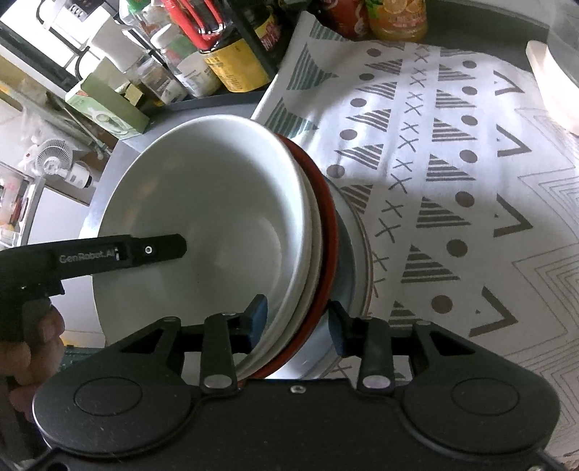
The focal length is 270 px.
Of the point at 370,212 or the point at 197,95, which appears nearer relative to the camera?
the point at 370,212

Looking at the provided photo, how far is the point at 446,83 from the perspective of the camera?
0.755 ft

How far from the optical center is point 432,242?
200 millimetres

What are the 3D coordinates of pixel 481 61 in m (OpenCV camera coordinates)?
(0.221, -0.216, 0.214)

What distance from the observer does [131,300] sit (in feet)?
0.492

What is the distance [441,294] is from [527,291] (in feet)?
0.266

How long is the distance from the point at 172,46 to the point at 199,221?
11.31 inches

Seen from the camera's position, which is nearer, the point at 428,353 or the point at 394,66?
the point at 428,353

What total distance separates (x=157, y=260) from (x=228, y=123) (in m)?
0.099

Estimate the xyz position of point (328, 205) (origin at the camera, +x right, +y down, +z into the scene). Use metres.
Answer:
(0.012, -0.015, 0.112)

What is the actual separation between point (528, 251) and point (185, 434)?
0.253 metres

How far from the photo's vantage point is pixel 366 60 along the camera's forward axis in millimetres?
274

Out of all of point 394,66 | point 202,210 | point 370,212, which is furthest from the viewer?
point 394,66

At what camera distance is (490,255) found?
7.05 inches

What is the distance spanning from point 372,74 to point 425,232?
0.661 feet

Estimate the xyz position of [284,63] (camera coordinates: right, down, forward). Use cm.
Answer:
(-1.6, -19.6, 25.1)

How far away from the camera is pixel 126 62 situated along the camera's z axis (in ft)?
0.972

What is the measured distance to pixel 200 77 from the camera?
1.043 ft

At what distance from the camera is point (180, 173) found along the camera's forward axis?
156mm

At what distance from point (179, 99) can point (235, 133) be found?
35.3 centimetres

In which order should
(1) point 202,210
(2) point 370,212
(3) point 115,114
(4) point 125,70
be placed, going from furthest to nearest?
1. (3) point 115,114
2. (4) point 125,70
3. (2) point 370,212
4. (1) point 202,210

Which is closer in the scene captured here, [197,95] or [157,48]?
[157,48]

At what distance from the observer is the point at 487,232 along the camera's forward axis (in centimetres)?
18.4
